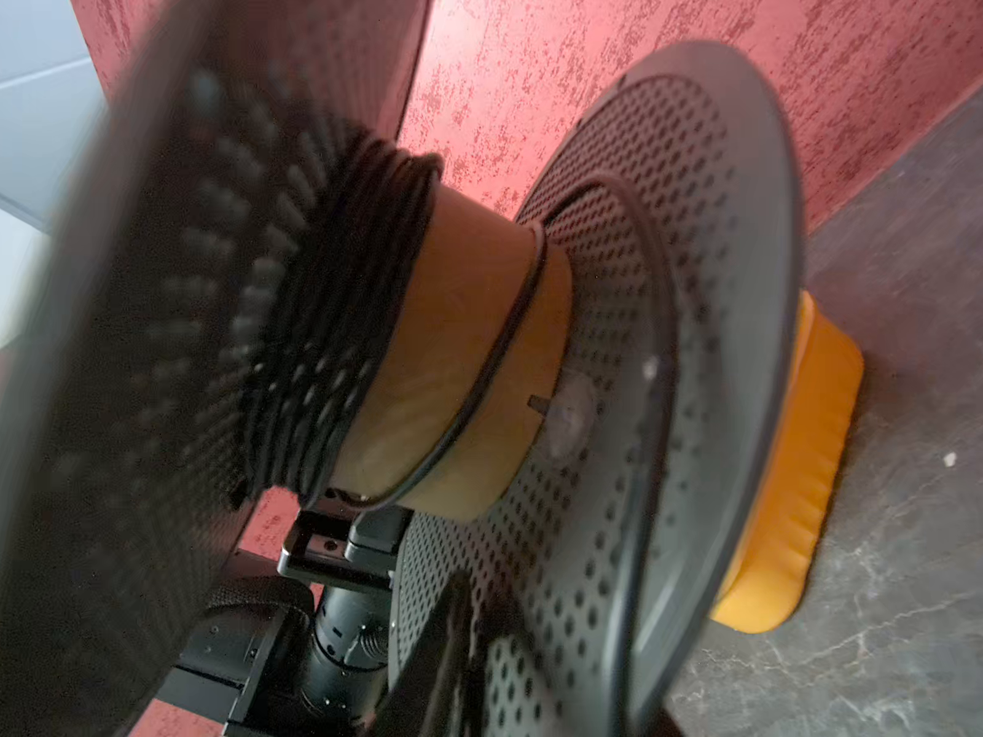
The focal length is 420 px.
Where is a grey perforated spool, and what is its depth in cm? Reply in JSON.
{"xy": [542, 615], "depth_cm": 7.0}
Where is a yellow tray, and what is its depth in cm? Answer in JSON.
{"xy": [763, 584], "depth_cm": 25.3}
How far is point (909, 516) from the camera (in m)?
0.234
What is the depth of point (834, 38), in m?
0.355
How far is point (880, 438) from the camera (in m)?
0.270
